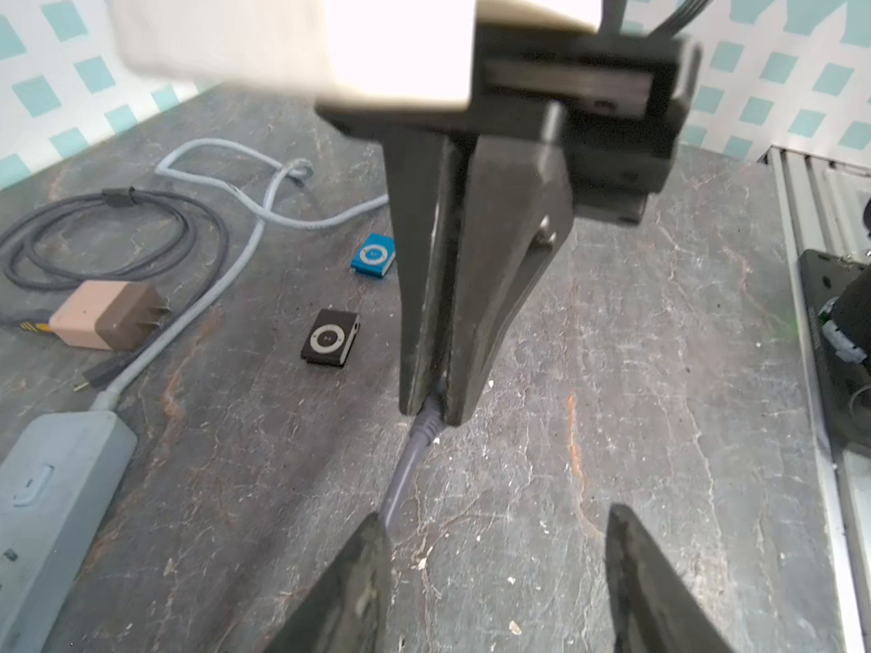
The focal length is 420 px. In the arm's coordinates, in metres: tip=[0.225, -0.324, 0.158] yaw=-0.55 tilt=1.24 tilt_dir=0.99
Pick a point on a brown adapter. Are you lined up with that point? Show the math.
Brown adapter: at (103, 325)
Spot straight below the gripper: (469, 644)
Offset right in the picture ≈ -0.245 m
Offset up in the picture ≈ 0.150 m
Picture right, in the arm's axes = (cos(yaw), sin(yaw)) = (cos(-0.55), sin(-0.55)) = (0.853, -0.523)
Picture up, in the arm's axes = (-sin(yaw), cos(yaw)) = (0.523, 0.853)
Move = offset right * picture right + offset up * picture up = -0.245 * (0.853, -0.523) + 0.150 * (0.523, 0.853) = (-0.131, 0.256) m
New position = tip + move = (0.225, -0.324) + (-0.131, 0.256) = (0.094, -0.068) m
Distance to move = sqrt((-0.131)^2 + 0.256^2) = 0.288 m
Lined up (within 0.02 m)? 0.288 >= 0.02, so no
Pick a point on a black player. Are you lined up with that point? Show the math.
Black player: at (329, 337)
Spot straight below the gripper: (469, 644)
Offset right in the picture ≈ -0.105 m
Offset up in the picture ≈ 0.160 m
Picture right, in the arm's axes = (cos(yaw), sin(yaw)) = (cos(-0.55), sin(-0.55)) = (0.853, -0.523)
Picture up, in the arm's axes = (-sin(yaw), cos(yaw)) = (0.523, 0.853)
Move = offset right * picture right + offset up * picture up = -0.105 * (0.853, -0.523) + 0.160 * (0.523, 0.853) = (-0.006, 0.191) m
New position = tip + move = (0.225, -0.324) + (-0.006, 0.191) = (0.219, -0.133) m
Distance to move = sqrt((-0.006)^2 + 0.191^2) = 0.191 m
Lined up (within 0.02 m)? 0.191 >= 0.02, so no
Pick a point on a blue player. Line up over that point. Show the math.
Blue player: at (374, 255)
Spot straight below the gripper: (469, 644)
Offset right in the picture ≈ -0.088 m
Offset up in the picture ≈ 0.243 m
Picture right, in the arm's axes = (cos(yaw), sin(yaw)) = (cos(-0.55), sin(-0.55)) = (0.853, -0.523)
Picture up, in the arm's axes = (-sin(yaw), cos(yaw)) = (0.523, 0.853)
Move = offset right * picture right + offset up * picture up = -0.088 * (0.853, -0.523) + 0.243 * (0.523, 0.853) = (0.052, 0.253) m
New position = tip + move = (0.225, -0.324) + (0.052, 0.253) = (0.277, -0.071) m
Distance to move = sqrt(0.052^2 + 0.253^2) = 0.258 m
Already lined up (within 0.02 m)? 0.258 >= 0.02, so no
